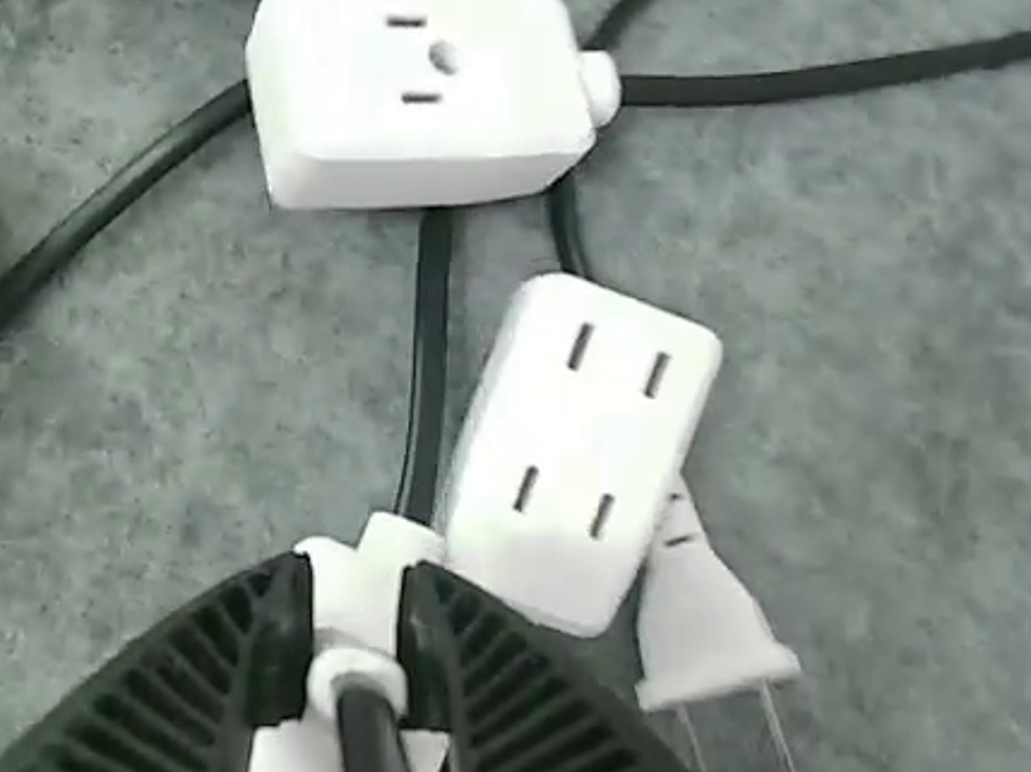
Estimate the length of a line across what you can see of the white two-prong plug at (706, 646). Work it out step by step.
Real span ≈ 2.2 cm
Endpoints: (637, 690), (761, 611)
Apparent span = √((761 − 637)² + (690 − 611)²) = 147 px
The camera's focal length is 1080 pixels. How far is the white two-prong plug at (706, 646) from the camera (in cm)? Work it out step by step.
Distance = focal length × real span ÷ apparent span = 1080 × 2.2 ÷ 147 = 16.2 cm
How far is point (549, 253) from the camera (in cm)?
18.6
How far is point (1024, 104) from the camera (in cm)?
20.5
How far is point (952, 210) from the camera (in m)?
0.200
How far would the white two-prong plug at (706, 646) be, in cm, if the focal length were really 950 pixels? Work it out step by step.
Distance = focal length × real span ÷ apparent span = 950 × 2.2 ÷ 147 = 14.2 cm
